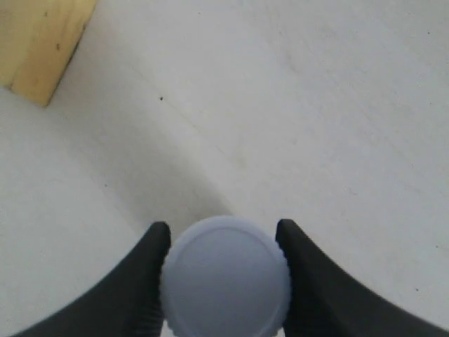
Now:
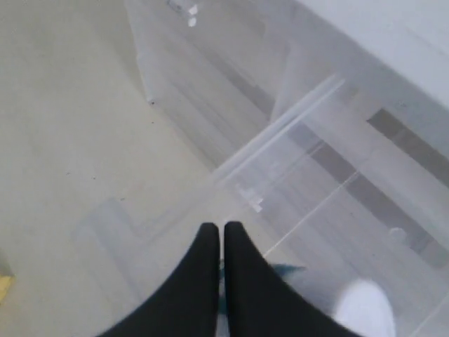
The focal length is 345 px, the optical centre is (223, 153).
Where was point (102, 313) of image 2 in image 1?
[249, 37]
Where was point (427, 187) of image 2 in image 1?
out of view
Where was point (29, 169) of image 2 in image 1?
out of view
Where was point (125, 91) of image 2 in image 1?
out of view
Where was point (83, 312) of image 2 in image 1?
[221, 36]
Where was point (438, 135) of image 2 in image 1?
out of view
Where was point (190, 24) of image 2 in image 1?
out of view
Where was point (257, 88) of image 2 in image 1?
out of view
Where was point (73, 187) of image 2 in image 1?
out of view
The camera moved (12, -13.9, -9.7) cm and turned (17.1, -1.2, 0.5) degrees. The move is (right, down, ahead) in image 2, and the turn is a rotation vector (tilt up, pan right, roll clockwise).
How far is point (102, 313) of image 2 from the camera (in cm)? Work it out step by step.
Same point in image 1: (249, 37)
Lens distortion: small
Without the rotation = (249, 37) rotated by (-17.1, 1.2, -0.5) degrees = (254, 144)
Shift in y = 144 - 313 = -169 px
Pixels from centre = 144 - 153 = -9 px
Depth = (focal length × move down - pixels from centre × move ahead) / shift = (345 × (-13.9) - (-9) × (-9.7)) / (-169) = (-4795.5 - 87.3) / (-169) = -4882.8 / (-169) = 28.9 cm
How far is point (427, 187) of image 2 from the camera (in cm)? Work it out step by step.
Same point in image 1: out of view, so can't triangulate
Depth ≈ 15.4 cm
